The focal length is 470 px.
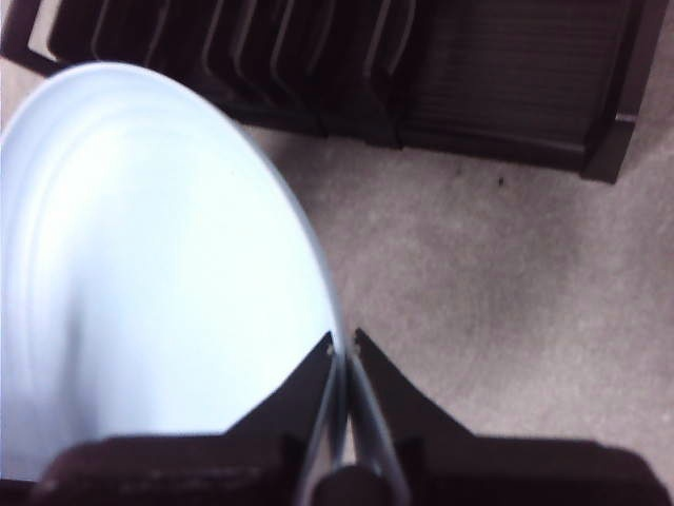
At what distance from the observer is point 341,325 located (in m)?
0.12

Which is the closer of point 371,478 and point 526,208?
point 371,478

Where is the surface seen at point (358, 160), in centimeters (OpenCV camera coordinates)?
(0.8, -5.8, 30.3)

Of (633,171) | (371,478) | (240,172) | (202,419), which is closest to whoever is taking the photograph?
(371,478)

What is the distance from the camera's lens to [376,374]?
102 mm

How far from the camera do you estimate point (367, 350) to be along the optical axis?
116mm

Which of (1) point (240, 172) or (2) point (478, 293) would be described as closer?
(1) point (240, 172)

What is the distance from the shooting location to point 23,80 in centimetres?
46.3

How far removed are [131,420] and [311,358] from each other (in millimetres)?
121

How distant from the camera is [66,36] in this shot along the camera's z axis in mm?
316

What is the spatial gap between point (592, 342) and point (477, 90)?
0.15m

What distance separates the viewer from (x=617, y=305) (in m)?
0.23

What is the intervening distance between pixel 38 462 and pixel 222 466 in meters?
0.20

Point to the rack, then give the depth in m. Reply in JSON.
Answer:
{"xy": [474, 74], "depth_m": 0.274}

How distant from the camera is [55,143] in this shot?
0.608 feet

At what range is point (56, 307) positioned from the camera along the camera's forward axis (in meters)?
0.21

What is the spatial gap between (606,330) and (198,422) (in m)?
0.19

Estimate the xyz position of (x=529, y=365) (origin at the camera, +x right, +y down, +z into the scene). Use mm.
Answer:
(96, 59, 248)
